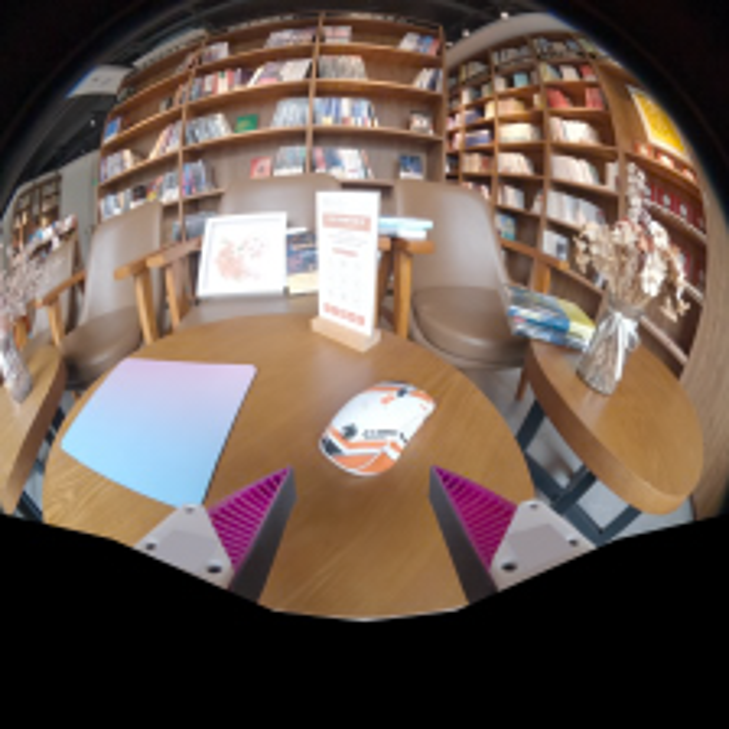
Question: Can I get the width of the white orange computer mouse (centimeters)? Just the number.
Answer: 6.0

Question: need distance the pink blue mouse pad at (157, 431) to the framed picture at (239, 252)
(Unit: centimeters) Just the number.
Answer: 73.0

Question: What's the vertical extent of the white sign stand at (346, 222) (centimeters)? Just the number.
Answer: 20.1

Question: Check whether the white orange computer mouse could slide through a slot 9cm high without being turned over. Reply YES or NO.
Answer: YES

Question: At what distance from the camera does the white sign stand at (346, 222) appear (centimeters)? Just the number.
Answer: 33.1

